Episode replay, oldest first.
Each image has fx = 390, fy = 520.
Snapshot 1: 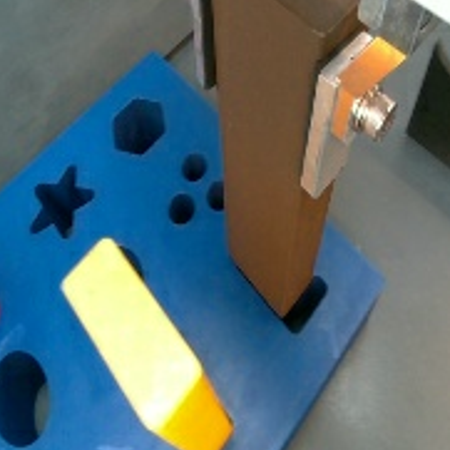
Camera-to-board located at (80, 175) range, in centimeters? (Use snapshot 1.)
28 cm
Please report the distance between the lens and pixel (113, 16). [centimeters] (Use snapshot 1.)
35 cm
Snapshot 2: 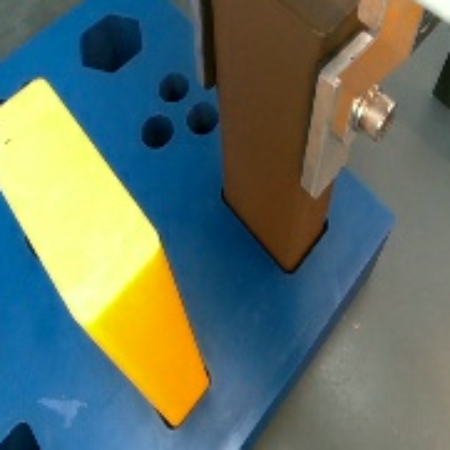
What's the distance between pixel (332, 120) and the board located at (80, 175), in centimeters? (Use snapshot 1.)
22 cm
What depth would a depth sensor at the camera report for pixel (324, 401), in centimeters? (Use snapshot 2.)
21 cm
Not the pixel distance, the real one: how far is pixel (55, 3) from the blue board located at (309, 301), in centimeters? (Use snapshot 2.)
26 cm
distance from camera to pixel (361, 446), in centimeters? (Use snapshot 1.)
25 cm
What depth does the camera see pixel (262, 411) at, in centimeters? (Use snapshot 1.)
21 cm
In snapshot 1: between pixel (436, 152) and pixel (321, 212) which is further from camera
Pixel (436, 152)
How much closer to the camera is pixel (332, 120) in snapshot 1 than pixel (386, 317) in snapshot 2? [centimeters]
10 cm
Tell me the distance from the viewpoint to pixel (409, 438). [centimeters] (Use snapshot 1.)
24 cm
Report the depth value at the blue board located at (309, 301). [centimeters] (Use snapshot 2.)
18 cm
